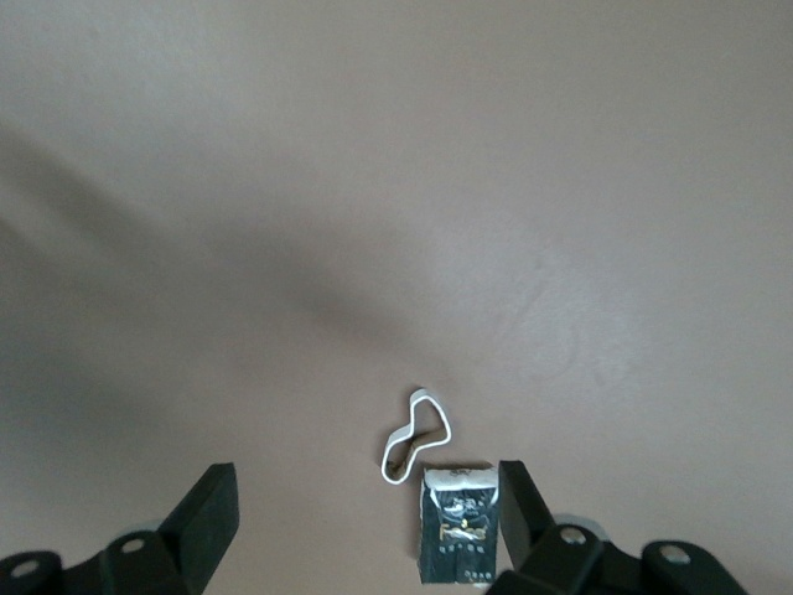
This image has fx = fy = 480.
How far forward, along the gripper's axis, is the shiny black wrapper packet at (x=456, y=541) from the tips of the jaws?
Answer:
13.6 centimeters
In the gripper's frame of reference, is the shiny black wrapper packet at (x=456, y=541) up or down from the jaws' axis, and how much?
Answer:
Down by 11.5 centimeters
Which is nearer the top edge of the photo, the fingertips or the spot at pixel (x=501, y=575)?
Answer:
The fingertips
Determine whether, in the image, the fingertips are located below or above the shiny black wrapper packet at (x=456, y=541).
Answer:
Above
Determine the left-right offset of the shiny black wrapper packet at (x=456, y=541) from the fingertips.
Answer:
Right by 4.9 centimeters
